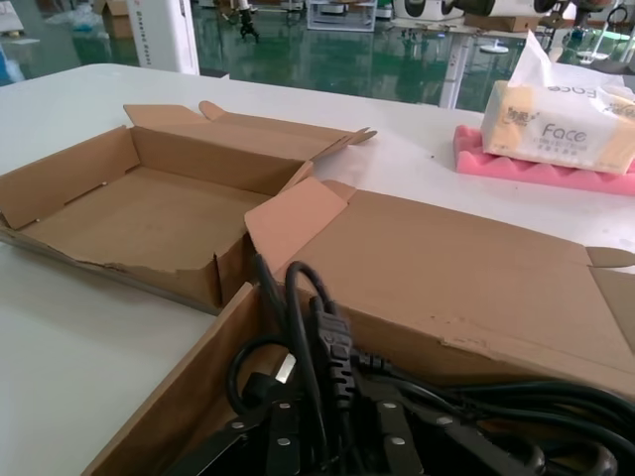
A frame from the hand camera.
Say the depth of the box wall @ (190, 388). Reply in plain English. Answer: The box wall @ (190, 388) has a depth from the camera of 21.0 cm.
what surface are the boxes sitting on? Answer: They're on a white tabletop.
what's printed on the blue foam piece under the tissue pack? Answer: foam is pink, not blue; no print visible on it
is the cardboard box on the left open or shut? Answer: It's open, with its lid folded back.
